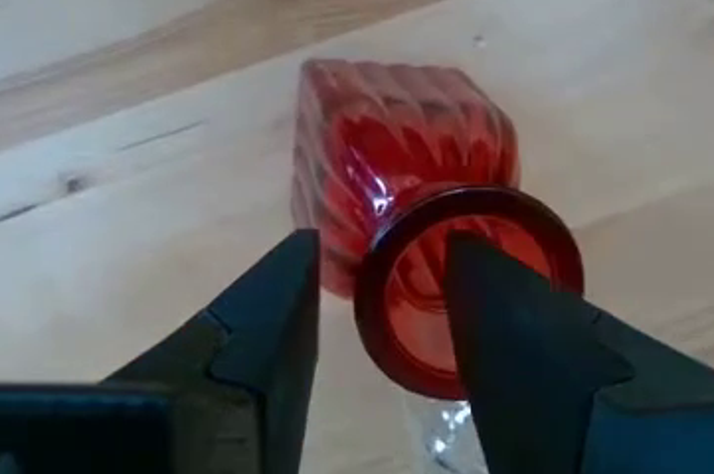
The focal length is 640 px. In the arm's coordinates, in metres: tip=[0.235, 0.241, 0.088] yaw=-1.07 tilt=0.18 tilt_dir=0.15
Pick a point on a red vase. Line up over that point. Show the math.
Red vase: at (406, 153)
Where the gripper would land: (391, 259)
Gap right in the picture ≈ 0.005 m
Gap up in the picture ≈ 0.015 m
Picture right, in the arm's axes = (cos(yaw), sin(yaw)) = (cos(-1.07), sin(-1.07)) = (0.480, -0.877)
Picture up, in the arm's axes = (-sin(yaw), cos(yaw)) = (0.877, 0.480)
Move = gap right · picture right + gap up · picture up = 0.005 · (0.480, -0.877) + 0.015 · (0.877, 0.480) = (0.016, 0.003) m
Goal = tip + move = (0.235, 0.241) + (0.016, 0.003) = (0.251, 0.244) m
Length of the move = √(0.016² + 0.003²) = 0.016 m
Lined up before the move (within 0.02 m)? 0.016 < 0.02, so yes
